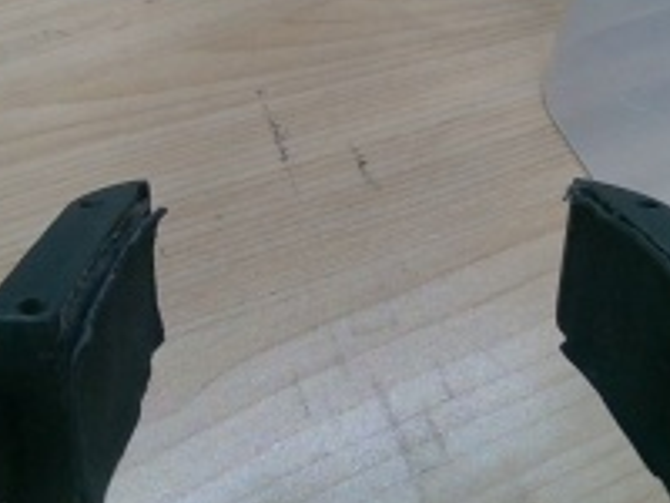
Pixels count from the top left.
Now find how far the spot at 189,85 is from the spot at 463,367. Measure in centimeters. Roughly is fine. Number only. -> 12
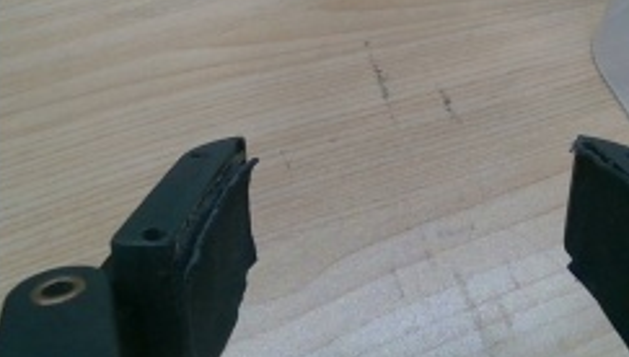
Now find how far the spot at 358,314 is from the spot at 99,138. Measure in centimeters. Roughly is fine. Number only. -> 12
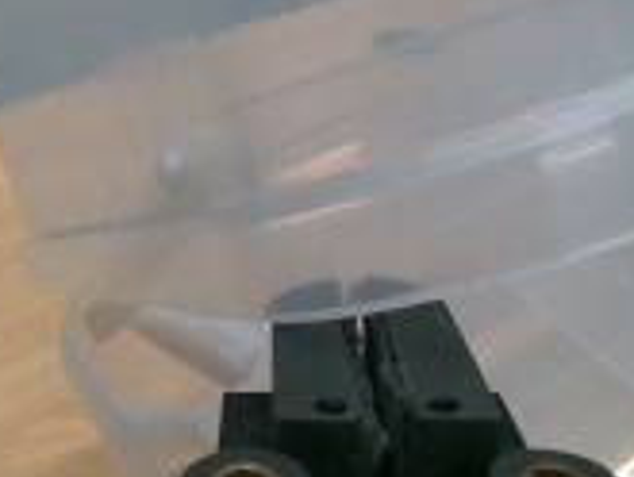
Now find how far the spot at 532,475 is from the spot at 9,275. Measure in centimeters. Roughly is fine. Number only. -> 35
